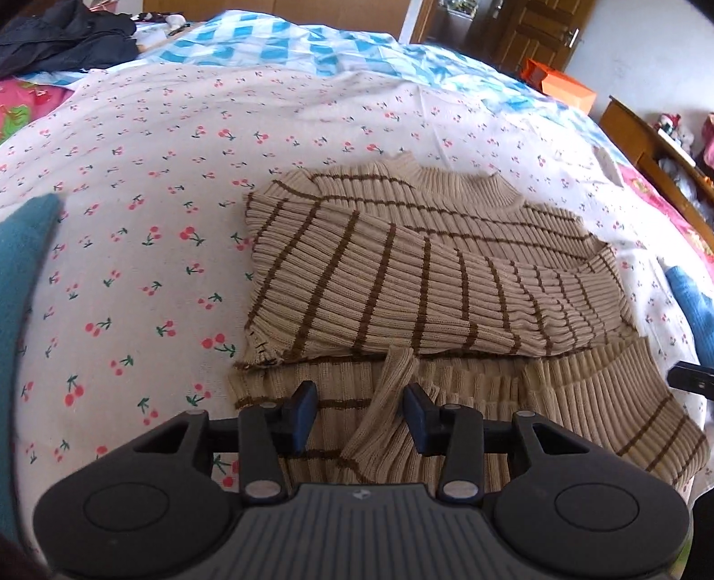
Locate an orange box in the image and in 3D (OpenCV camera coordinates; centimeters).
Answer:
(567, 86), at (78.1, -78.1, 90.8)

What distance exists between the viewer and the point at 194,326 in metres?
0.173

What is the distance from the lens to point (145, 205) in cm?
21.6

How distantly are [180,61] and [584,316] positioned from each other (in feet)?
2.398

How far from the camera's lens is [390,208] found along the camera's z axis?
0.265 m

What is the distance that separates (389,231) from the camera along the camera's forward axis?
206 mm

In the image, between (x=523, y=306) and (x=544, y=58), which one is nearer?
(x=523, y=306)

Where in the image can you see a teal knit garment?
[19, 292]

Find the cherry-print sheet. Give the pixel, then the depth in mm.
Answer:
(155, 179), 236 mm

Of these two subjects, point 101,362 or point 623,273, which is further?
point 623,273

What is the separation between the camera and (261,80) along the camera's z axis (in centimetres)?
42.6

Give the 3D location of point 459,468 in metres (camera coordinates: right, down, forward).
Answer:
(0.023, 0.039, 0.064)

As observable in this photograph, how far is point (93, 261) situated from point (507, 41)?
3316mm

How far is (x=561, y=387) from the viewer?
183mm

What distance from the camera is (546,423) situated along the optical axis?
0.266ft

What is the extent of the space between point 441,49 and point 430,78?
0.489m

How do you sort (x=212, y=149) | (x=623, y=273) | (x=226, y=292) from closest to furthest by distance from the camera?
(x=226, y=292), (x=212, y=149), (x=623, y=273)

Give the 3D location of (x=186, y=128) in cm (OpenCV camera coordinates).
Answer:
(-17.5, -16.9, 28.7)

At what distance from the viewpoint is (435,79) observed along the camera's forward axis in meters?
0.651

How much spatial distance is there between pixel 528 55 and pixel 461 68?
6.973ft
